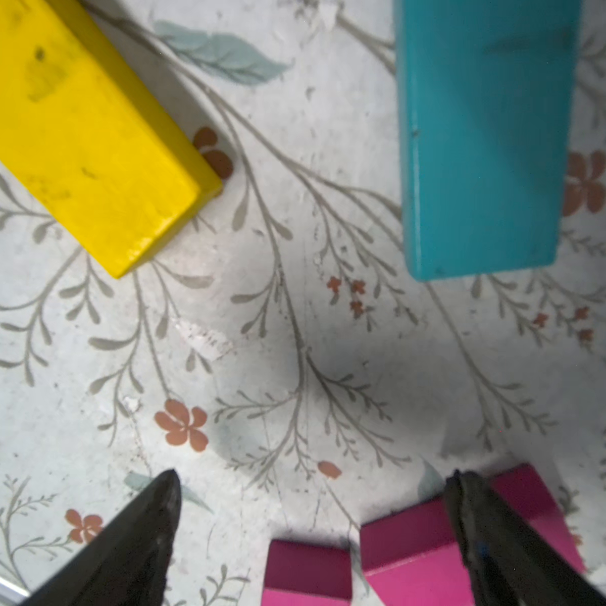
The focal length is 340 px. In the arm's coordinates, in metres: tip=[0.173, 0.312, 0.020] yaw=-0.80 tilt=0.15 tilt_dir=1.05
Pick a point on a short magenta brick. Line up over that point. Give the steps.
Short magenta brick: pixel (305, 571)
Going straight down, the gripper lands at: (328, 455)
Offset right in the picture: about -0.007 m
Offset up in the picture: about -0.040 m
Picture right, in the arm's axes = (cos(yaw), sin(yaw)) = (cos(-0.80), sin(-0.80)) = (0.697, -0.717)
Picture up, in the arm's axes = (-sin(yaw), cos(yaw)) = (0.717, 0.697)
Move = offset right * picture right + offset up * picture up = -0.007 * (0.697, -0.717) + (-0.040) * (0.717, 0.697) = (-0.034, -0.023) m
Target = tip + move = (0.173, 0.312) + (-0.034, -0.023) = (0.139, 0.289) m
Distance to move = sqrt((-0.034)^2 + (-0.023)^2) = 0.041 m
Lined up before the move (within 0.02 m)? 0.041 >= 0.02, so no
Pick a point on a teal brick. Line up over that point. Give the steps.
Teal brick: pixel (481, 136)
Going straight down, the gripper lands at: (328, 455)
Offset right in the picture: about 0.028 m
Offset up in the picture: about 0.085 m
Picture right, in the arm's axes = (cos(yaw), sin(yaw)) = (cos(-0.80), sin(-0.80)) = (0.697, -0.717)
Picture up, in the arm's axes = (-sin(yaw), cos(yaw)) = (0.717, 0.697)
Move = offset right * picture right + offset up * picture up = 0.028 * (0.697, -0.717) + 0.085 * (0.717, 0.697) = (0.080, 0.039) m
Target = tip + move = (0.173, 0.312) + (0.080, 0.039) = (0.253, 0.351) m
Distance to move = sqrt(0.080^2 + 0.039^2) = 0.089 m
Lined up before the move (within 0.02 m)? 0.089 >= 0.02, so no
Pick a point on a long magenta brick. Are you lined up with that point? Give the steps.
Long magenta brick: pixel (412, 540)
Going straight down, the gripper lands at: (328, 455)
Offset right in the picture: about 0.026 m
Offset up in the picture: about -0.022 m
Picture right, in the arm's axes = (cos(yaw), sin(yaw)) = (cos(-0.80), sin(-0.80)) = (0.697, -0.717)
Picture up, in the arm's axes = (-sin(yaw), cos(yaw)) = (0.717, 0.697)
Move = offset right * picture right + offset up * picture up = 0.026 * (0.697, -0.717) + (-0.022) * (0.717, 0.697) = (0.002, -0.034) m
Target = tip + move = (0.173, 0.312) + (0.002, -0.034) = (0.175, 0.278) m
Distance to move = sqrt(0.002^2 + (-0.034)^2) = 0.034 m
Lined up (within 0.02 m)? 0.034 >= 0.02, so no
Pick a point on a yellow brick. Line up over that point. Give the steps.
Yellow brick: pixel (51, 120)
Going straight down, the gripper lands at: (328, 455)
Offset right in the picture: about -0.054 m
Offset up in the picture: about 0.087 m
Picture right, in the arm's axes = (cos(yaw), sin(yaw)) = (cos(-0.80), sin(-0.80)) = (0.697, -0.717)
Picture up, in the arm's axes = (-sin(yaw), cos(yaw)) = (0.717, 0.697)
Move = offset right * picture right + offset up * picture up = -0.054 * (0.697, -0.717) + 0.087 * (0.717, 0.697) = (0.025, 0.099) m
Target = tip + move = (0.173, 0.312) + (0.025, 0.099) = (0.198, 0.411) m
Distance to move = sqrt(0.025^2 + 0.099^2) = 0.102 m
Lined up before the move (within 0.02 m)? 0.102 >= 0.02, so no
